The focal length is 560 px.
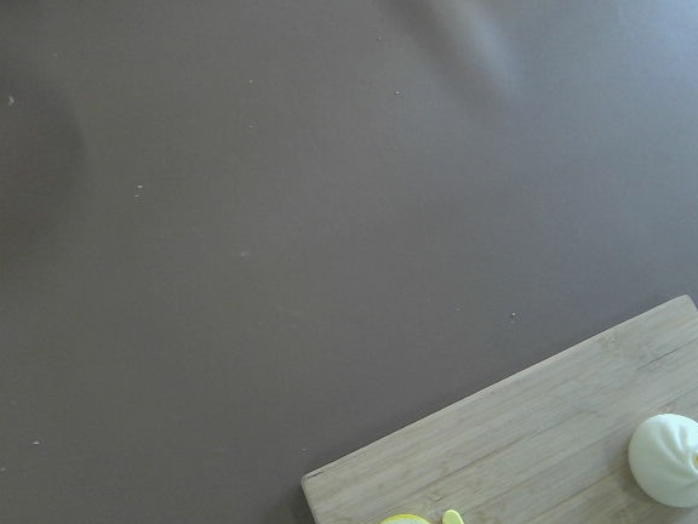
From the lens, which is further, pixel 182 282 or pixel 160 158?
pixel 160 158

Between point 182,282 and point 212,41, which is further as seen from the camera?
point 212,41

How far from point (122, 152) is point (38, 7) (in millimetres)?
153

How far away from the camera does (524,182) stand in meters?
0.474

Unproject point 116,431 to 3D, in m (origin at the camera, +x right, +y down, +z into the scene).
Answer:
(-0.147, 0.107, 0.361)

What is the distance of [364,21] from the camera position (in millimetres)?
506

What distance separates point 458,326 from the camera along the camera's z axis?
0.420 m

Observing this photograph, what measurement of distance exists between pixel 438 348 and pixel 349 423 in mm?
85

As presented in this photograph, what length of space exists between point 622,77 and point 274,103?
0.333 m

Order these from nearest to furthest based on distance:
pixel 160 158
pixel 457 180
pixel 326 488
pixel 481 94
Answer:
pixel 326 488 → pixel 160 158 → pixel 457 180 → pixel 481 94

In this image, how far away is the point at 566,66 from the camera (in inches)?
20.69

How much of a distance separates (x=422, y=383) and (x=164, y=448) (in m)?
0.177

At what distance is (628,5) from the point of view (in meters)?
0.567

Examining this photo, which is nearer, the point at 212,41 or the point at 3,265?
the point at 3,265

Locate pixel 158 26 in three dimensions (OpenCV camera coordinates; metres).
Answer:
(-0.159, -0.197, 0.470)

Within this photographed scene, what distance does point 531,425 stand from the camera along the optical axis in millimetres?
386

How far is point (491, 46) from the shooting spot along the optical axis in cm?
51.9

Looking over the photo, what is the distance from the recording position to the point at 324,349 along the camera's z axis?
0.399 m

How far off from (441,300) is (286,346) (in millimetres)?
121

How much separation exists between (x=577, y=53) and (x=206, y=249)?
39.3cm

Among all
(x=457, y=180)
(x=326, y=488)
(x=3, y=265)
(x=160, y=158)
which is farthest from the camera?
(x=457, y=180)

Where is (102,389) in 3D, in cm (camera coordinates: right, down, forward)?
(-15.9, 8.3, 36.8)

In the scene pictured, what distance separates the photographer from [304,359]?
0.394 m
